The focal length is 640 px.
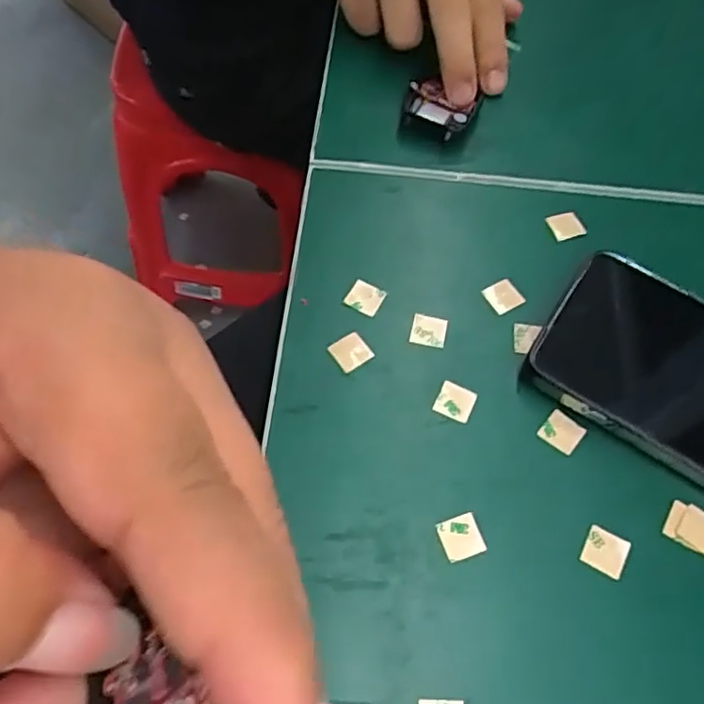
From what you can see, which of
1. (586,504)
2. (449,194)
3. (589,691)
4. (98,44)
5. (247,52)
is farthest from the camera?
(98,44)

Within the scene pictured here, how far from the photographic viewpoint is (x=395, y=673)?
0.22 metres

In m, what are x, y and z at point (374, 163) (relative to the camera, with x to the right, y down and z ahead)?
(0.012, -0.099, 0.336)

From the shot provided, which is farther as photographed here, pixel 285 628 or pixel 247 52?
pixel 247 52

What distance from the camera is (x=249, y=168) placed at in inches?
31.16

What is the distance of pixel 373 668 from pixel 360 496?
6.1cm

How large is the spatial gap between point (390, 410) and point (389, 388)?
1.1cm

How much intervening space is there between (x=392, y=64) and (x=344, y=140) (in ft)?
0.20

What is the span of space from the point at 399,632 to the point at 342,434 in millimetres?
78

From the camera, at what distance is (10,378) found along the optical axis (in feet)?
0.32

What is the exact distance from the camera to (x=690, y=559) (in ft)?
0.80

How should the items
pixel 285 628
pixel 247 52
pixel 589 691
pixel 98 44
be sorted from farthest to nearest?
pixel 98 44 > pixel 247 52 > pixel 589 691 > pixel 285 628

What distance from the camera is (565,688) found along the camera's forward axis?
22.1cm

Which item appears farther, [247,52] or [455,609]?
[247,52]

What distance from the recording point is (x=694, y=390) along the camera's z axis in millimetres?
490

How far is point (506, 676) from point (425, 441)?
89mm

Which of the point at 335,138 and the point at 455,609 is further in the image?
the point at 335,138

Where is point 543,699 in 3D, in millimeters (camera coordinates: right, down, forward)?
(66, 119, 219)

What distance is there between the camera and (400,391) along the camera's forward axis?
27.4cm

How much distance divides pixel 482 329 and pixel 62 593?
221 mm

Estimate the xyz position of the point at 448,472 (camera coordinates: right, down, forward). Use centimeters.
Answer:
(3.9, 4.9, 25.7)

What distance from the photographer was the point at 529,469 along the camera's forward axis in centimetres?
25.9

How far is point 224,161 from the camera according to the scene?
79.6cm
